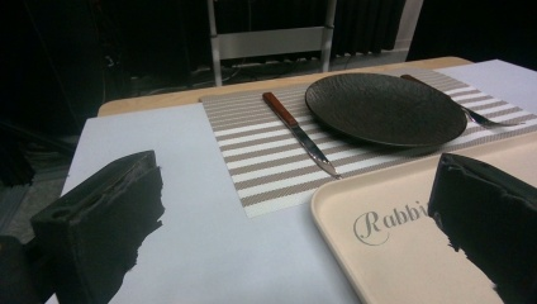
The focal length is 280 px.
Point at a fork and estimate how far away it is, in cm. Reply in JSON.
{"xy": [478, 118], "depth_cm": 38.7}
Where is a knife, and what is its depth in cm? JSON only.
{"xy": [315, 155], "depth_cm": 31.5}
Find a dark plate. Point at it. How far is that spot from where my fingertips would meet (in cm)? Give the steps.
Where the fingertips would meet: pixel (293, 157), depth ~ 11.2 cm
Dark plate: pixel (383, 109), depth ~ 39.0 cm
Forward = object depth - fingertip depth = 39.0 - 11.2 = 27.8 cm
Right of the fingertips ~ 15.3 cm
Down from the fingertips ~ -6.3 cm
Total distance = sqrt(forward**2 + right**2 + down**2) = sqrt(27.8**2 + 15.3**2 + (-6.3)**2) = 32.4 cm
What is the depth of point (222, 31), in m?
1.87
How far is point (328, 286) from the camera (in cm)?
19.6
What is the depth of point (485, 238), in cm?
6.9
